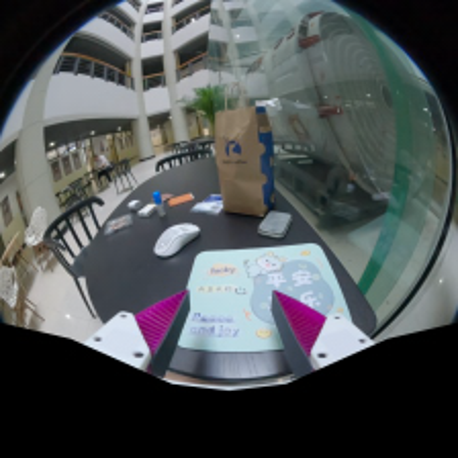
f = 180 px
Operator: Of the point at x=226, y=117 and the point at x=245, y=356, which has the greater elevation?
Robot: the point at x=226, y=117
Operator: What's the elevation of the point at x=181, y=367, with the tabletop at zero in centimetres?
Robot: about 0.0 centimetres
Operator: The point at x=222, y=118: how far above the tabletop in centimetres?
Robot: about 26.6 centimetres
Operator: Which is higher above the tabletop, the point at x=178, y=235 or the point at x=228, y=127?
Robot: the point at x=228, y=127
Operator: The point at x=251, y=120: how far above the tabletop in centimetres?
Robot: about 25.2 centimetres
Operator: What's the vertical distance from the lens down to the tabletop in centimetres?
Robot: about 23.8 centimetres
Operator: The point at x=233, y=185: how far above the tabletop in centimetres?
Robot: about 9.0 centimetres
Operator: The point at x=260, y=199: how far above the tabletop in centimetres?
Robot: about 5.1 centimetres
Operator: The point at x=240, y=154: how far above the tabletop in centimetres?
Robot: about 17.0 centimetres
